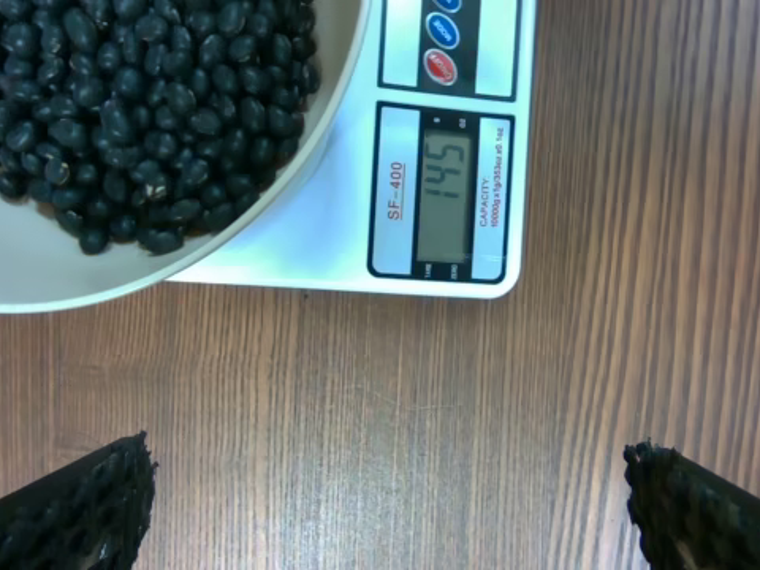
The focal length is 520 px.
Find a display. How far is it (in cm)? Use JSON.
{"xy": [442, 244], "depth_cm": 20.2}
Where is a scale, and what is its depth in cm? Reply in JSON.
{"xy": [399, 224], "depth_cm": 19.9}
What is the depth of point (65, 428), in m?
0.218
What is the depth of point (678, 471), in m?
0.085
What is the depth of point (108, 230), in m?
0.169
